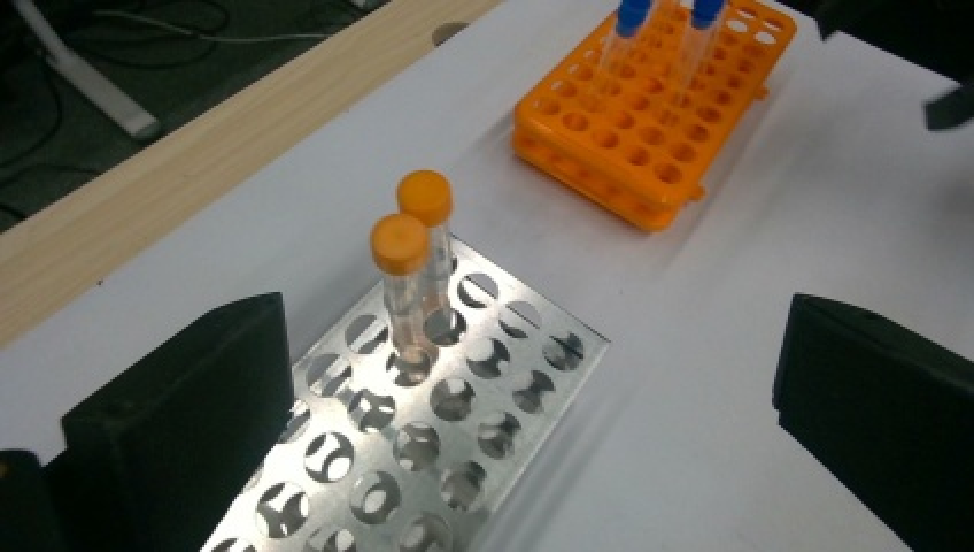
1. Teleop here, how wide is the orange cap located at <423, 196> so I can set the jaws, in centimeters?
2.0
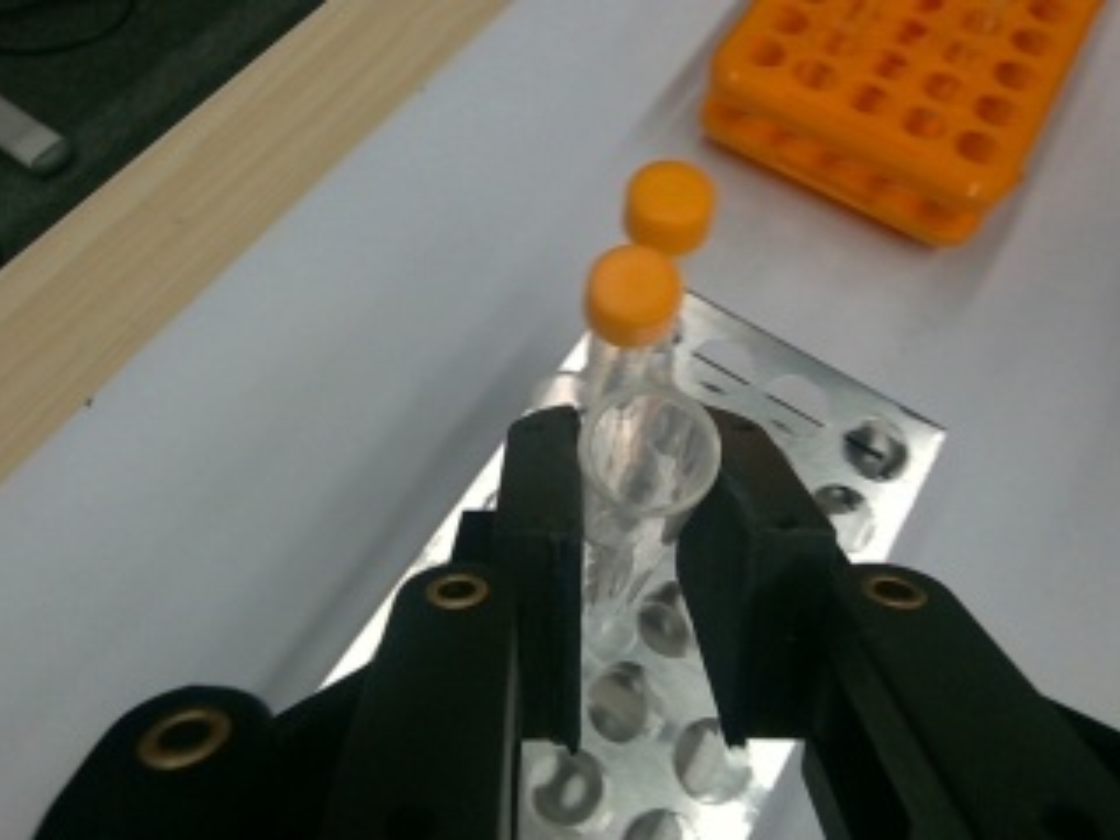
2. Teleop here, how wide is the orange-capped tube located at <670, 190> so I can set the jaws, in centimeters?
1.9
